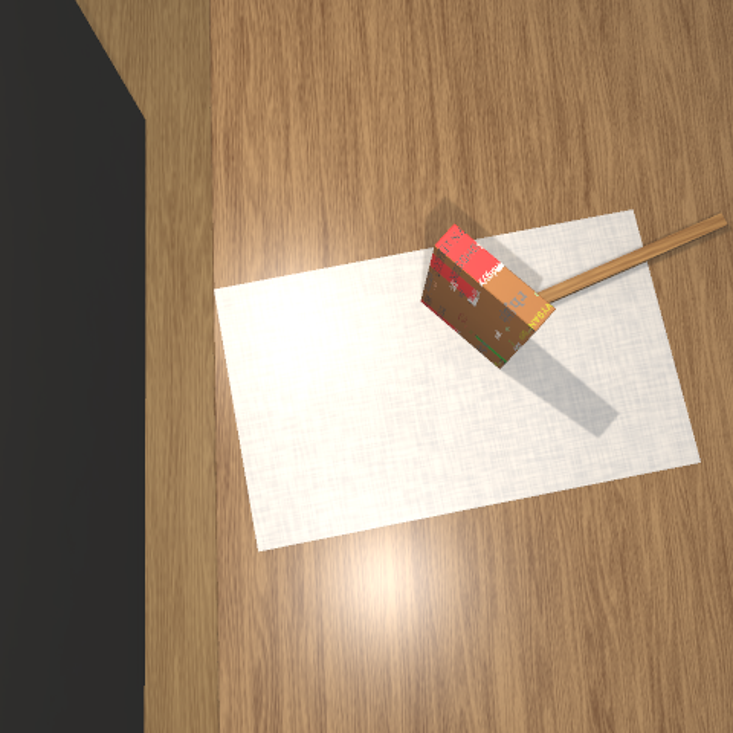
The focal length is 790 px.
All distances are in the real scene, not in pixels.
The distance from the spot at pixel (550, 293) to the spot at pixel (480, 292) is 7 in.
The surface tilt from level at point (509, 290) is 0 degrees.
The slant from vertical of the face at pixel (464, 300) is 0 degrees.
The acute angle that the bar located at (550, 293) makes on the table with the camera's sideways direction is 24 degrees.
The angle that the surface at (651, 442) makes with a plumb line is 90 degrees.
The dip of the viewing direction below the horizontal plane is 80 degrees.
